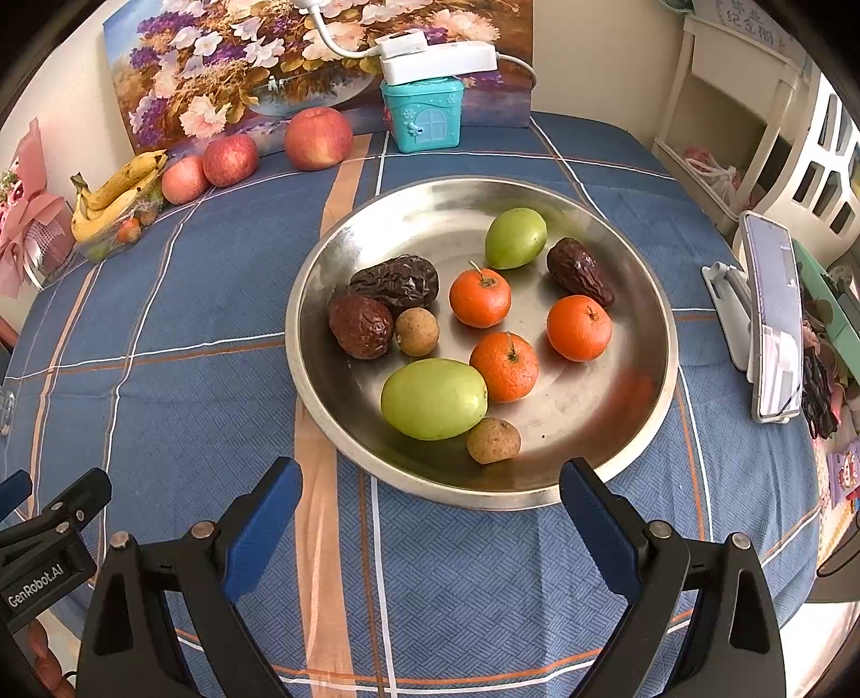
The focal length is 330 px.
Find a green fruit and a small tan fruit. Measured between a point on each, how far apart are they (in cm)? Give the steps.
Green fruit: pixel (434, 398), depth ~ 14.1 cm
Small tan fruit: pixel (494, 440), depth ~ 14.5 cm
Difference in the image plane ~ 3.3 cm
Depth difference = 14.5 - 14.1 = 0.4 cm
Straight-line distance = sqrt(difference in the image plane**2 + depth difference**2) = sqrt(3.3**2 + 0.4**2) = 3.3 cm
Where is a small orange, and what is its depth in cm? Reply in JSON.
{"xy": [578, 323], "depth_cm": 16.0}
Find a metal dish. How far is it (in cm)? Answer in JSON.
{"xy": [601, 411], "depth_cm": 16.4}
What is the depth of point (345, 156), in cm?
28.9
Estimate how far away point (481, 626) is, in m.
0.12
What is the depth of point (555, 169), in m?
0.28
